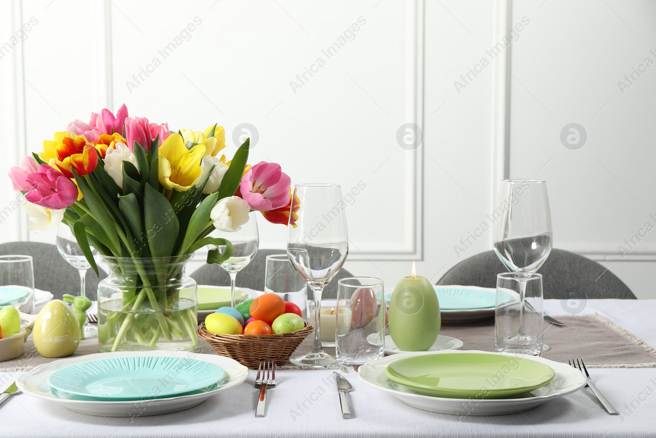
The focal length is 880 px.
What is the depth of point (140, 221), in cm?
118.6
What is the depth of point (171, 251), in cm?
120.9
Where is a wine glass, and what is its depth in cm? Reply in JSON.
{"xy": [317, 252], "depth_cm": 118.0}
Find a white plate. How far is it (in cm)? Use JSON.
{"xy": [130, 408], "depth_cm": 99.8}
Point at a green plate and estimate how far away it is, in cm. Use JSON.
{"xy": [469, 375], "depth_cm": 110.2}
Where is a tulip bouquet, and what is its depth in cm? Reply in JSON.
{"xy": [147, 213], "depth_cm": 117.0}
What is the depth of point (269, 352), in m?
1.208
